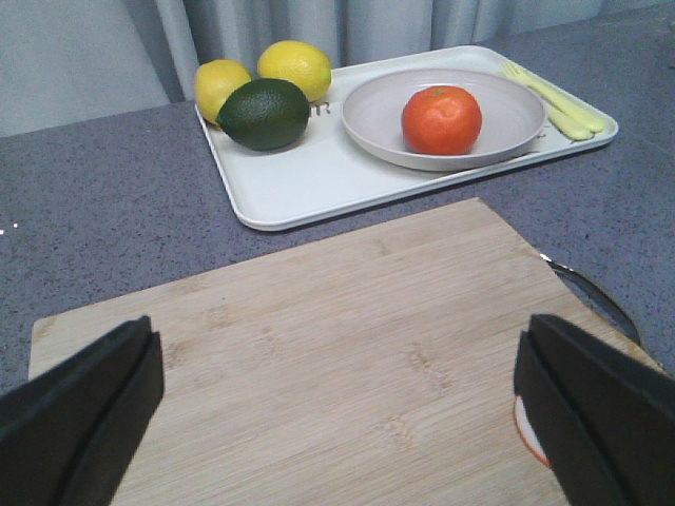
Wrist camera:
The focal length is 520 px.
> Work out whether the wooden cutting board at [316, 357] or pixel [41, 431] is the more distant one.
the wooden cutting board at [316, 357]
> What depth does the camera see pixel [96, 374] at in cm?
8cm
> What's the 3D distance pixel [41, 431] to the wooden cutting board at [316, 357] in cm?
24cm
> please estimate depth for pixel [633, 95]
Use cm.
58cm
> What's the distance from my viewpoint to pixel [566, 84] in cm?
61cm
> From pixel [96, 374], how far is pixel [566, 84] in cm?
64cm
> Calculate the distance from pixel [535, 194] to pixel [633, 95]. Use cm.
25cm
